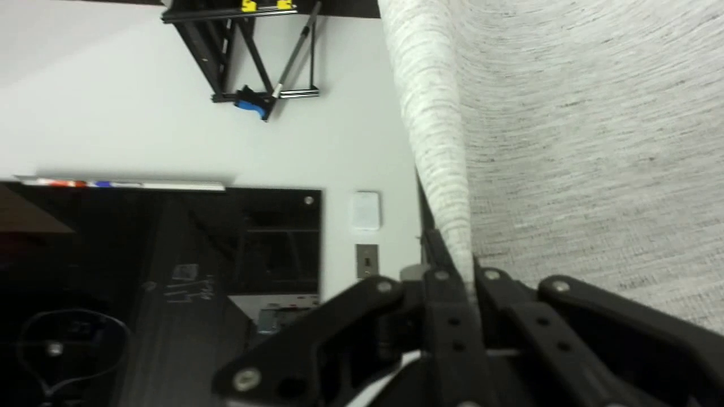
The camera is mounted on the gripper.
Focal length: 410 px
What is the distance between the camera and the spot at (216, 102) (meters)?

Around 1.49 m

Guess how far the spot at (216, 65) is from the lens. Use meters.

Around 1.46 m

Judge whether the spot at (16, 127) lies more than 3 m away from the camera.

No

